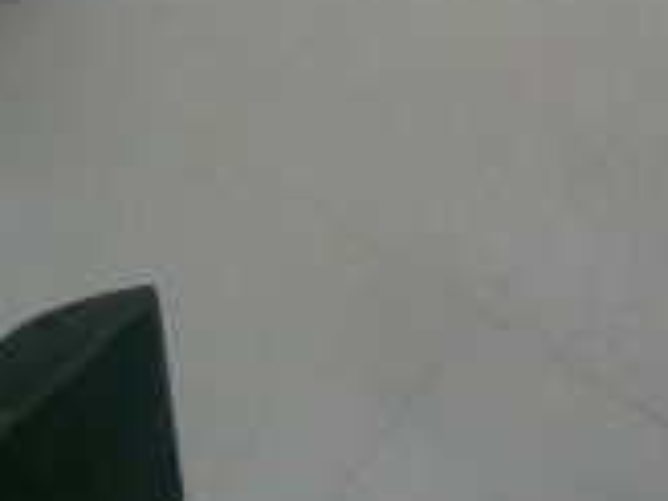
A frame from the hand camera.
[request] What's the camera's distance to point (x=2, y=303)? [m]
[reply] About 0.246 metres.
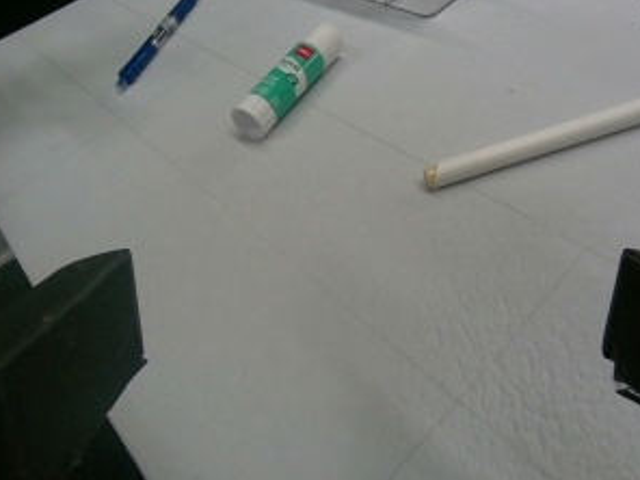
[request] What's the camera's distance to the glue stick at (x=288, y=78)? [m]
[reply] About 0.298 metres.
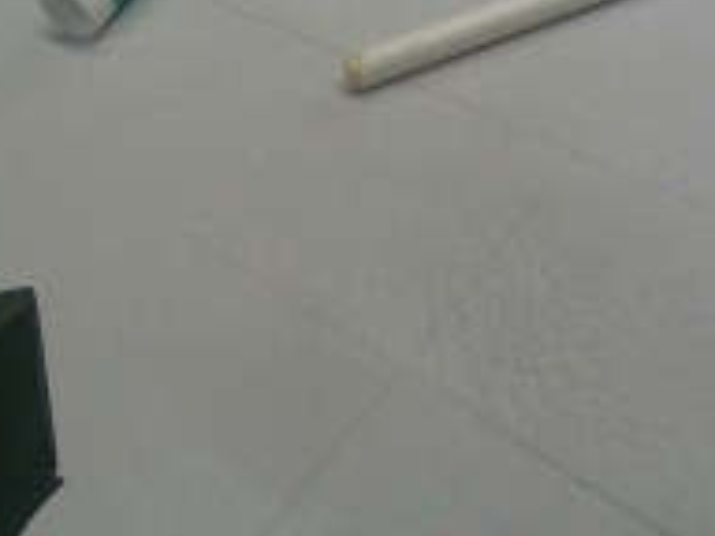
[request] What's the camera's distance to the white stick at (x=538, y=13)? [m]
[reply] About 0.285 metres.
